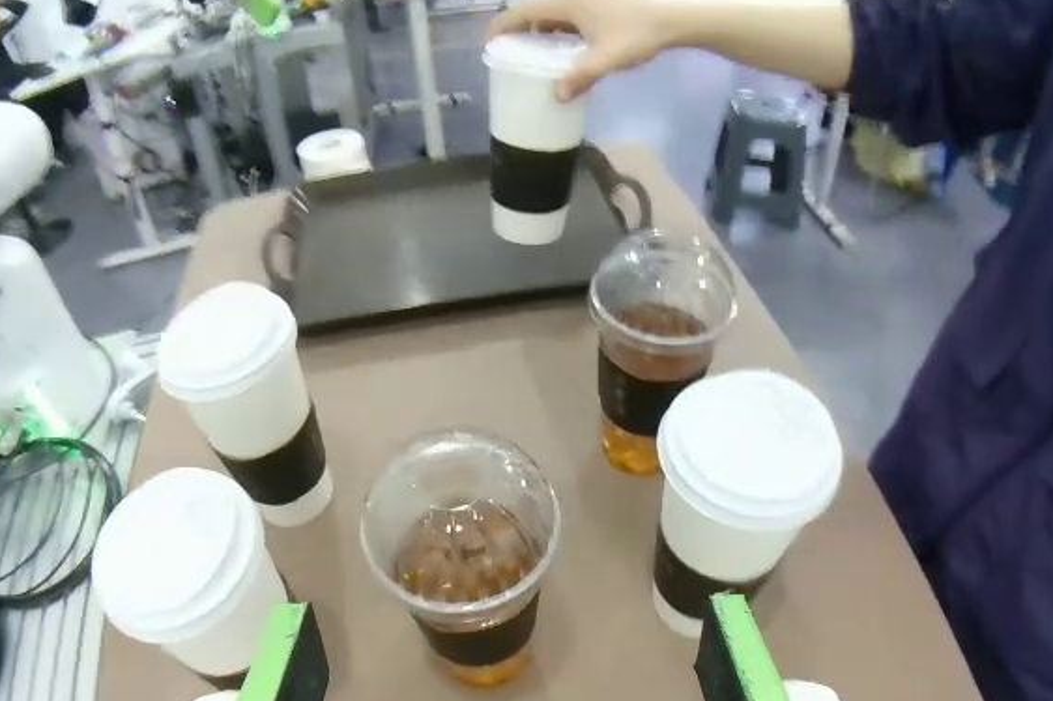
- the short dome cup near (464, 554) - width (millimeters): 83
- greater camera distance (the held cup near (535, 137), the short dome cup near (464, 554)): held cup
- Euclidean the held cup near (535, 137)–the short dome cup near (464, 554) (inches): 13.5
